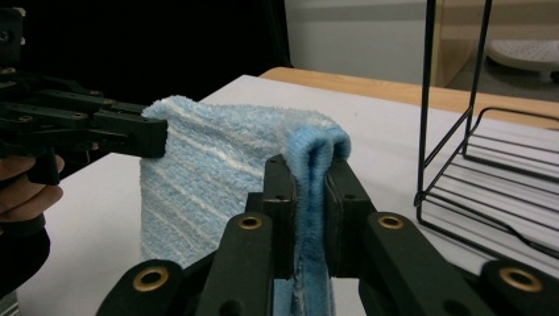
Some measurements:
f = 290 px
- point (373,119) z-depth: 408 millimetres
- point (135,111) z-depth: 178 millimetres
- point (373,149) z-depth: 357 millimetres
